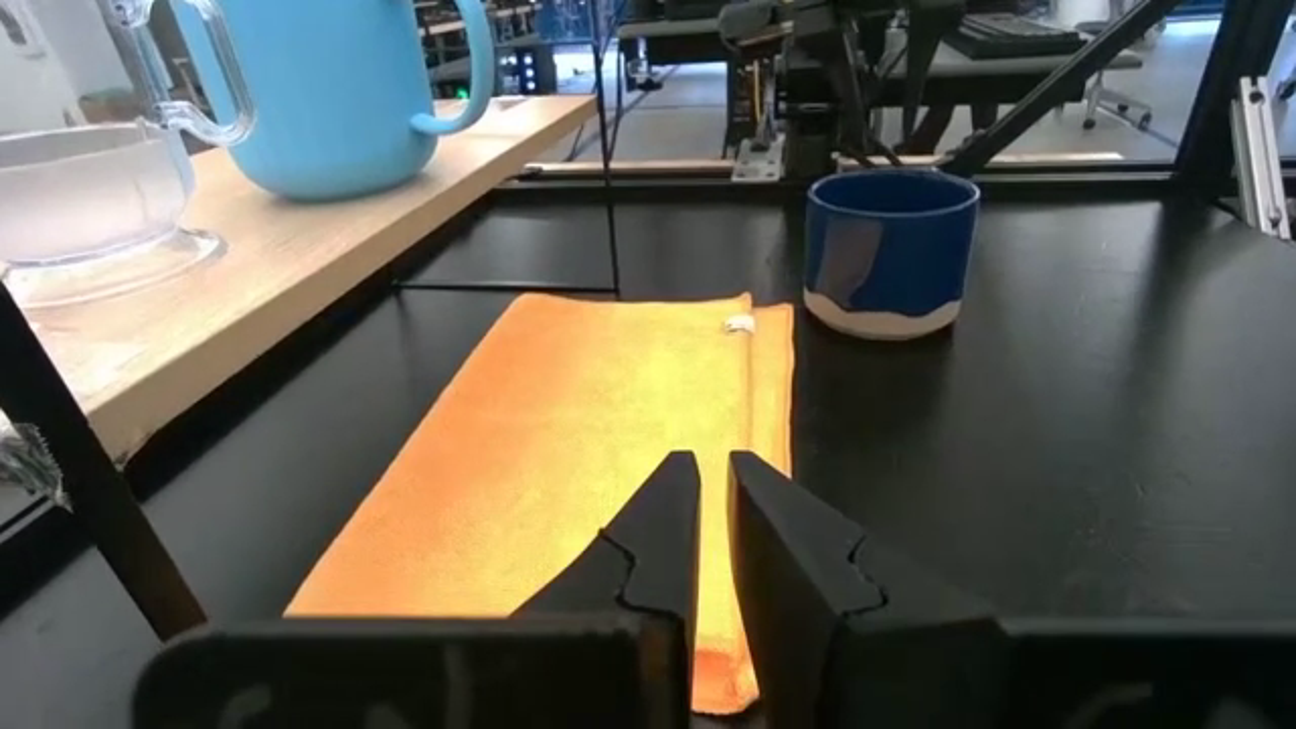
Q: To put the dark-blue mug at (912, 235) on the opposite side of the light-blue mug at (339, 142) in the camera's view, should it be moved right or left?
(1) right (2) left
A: (2) left
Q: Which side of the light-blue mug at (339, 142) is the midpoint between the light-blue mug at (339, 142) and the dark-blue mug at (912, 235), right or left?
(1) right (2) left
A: (1) right
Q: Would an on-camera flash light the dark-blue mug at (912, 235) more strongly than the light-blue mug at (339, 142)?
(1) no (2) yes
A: (1) no
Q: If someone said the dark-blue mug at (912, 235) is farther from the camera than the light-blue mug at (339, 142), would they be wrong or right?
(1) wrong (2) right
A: (2) right
